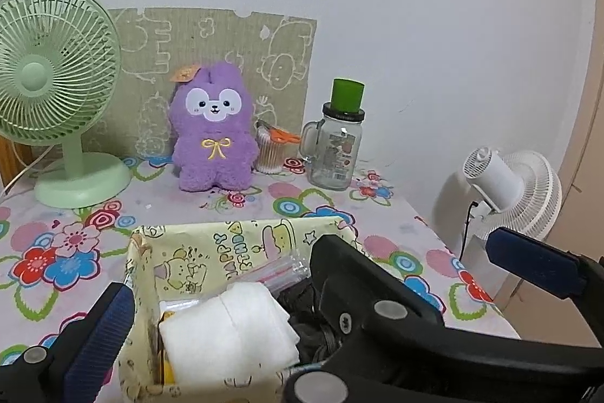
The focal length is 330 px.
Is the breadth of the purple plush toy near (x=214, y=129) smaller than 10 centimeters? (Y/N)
N

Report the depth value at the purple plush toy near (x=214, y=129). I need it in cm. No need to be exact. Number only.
50

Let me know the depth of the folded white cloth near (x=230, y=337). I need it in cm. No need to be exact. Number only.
21

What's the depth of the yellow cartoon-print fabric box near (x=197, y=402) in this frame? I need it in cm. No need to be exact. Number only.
15

